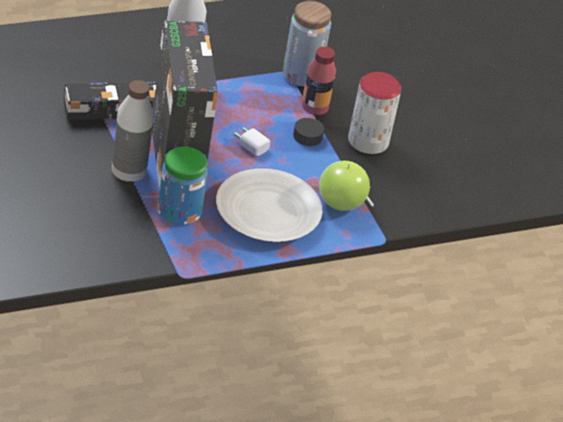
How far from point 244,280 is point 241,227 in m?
1.170

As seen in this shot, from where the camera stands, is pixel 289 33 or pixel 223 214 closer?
pixel 223 214

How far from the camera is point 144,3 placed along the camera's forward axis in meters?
4.910

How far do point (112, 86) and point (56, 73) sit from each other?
11.9 centimetres

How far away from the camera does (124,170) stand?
3148 mm

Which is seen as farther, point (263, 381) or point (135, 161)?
point (263, 381)

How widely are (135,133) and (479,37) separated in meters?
0.753

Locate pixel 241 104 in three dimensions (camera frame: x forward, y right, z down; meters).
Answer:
(3.335, -0.065, -0.173)

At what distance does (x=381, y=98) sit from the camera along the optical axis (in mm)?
3208

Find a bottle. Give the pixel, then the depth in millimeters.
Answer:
[319, 82], 3295 millimeters

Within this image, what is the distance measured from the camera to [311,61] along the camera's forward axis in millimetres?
3302

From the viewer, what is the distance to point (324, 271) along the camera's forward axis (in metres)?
4.317

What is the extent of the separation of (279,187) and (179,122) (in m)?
0.220

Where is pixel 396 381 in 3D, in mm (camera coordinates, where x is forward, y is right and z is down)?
(4111, 229, 341)

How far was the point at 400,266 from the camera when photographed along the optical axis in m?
4.359

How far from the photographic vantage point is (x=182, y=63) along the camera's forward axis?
10.038ft

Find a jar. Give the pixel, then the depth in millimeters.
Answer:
(305, 40), 3318 millimeters

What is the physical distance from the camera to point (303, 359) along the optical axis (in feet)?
13.522
